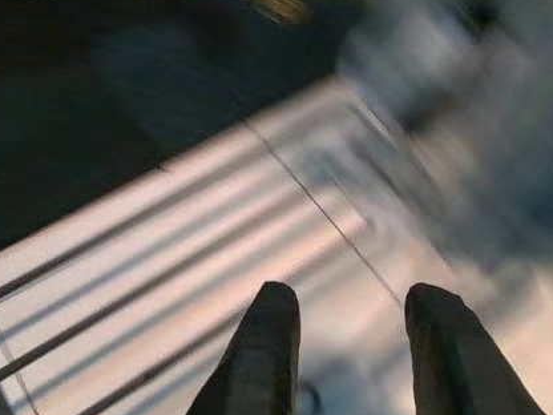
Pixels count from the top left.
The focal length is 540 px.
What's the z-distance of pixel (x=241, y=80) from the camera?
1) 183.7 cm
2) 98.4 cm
2)
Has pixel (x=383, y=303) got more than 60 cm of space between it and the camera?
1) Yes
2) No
1)
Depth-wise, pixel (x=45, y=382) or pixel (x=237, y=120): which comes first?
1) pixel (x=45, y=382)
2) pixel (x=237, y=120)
1)
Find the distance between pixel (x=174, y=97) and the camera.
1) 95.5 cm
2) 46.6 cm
1)
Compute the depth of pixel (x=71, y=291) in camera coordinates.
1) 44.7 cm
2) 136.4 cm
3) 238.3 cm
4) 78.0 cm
4)
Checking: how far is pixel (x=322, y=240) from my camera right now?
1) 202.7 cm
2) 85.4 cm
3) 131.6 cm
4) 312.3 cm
2)
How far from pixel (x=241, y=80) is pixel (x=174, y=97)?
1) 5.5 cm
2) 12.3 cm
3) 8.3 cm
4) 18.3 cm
2)
